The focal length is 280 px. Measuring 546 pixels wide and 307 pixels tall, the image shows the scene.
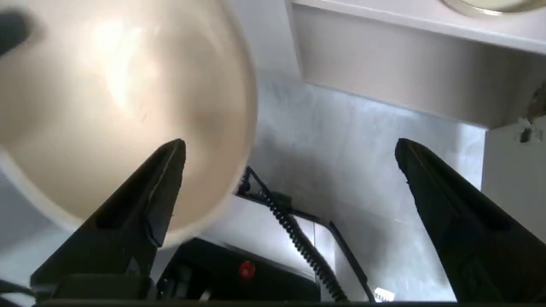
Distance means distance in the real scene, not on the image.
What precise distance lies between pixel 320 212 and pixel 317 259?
26.1 centimetres

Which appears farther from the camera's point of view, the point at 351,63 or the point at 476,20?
the point at 351,63

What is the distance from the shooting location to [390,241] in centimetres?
69.7

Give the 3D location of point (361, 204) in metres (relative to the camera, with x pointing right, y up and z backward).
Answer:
(0.231, -0.135, -0.719)

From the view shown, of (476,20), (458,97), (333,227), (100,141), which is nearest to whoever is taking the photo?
(100,141)

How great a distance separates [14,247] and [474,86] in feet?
3.251

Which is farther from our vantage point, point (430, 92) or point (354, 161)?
point (354, 161)

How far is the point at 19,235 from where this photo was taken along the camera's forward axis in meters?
0.591

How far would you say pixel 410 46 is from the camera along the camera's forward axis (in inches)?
20.87

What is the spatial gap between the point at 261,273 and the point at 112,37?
0.496 m

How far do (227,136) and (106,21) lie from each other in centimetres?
9.2

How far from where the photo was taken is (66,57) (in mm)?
154

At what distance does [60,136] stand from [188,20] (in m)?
0.100

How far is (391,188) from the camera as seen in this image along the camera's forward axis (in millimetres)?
711

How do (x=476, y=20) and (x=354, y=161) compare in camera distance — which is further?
(x=354, y=161)

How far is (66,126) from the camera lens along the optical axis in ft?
0.530

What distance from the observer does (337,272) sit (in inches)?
19.21

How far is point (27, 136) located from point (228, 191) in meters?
0.111

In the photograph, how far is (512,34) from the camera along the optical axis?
0.865ft

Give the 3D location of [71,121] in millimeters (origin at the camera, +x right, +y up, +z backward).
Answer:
(-118, 18, -163)

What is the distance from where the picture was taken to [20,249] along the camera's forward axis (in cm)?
60.9

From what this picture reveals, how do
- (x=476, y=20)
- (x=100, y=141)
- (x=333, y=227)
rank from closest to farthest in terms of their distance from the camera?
1. (x=100, y=141)
2. (x=476, y=20)
3. (x=333, y=227)

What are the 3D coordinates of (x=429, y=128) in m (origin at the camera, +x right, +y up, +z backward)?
(0.403, 0.061, -0.710)
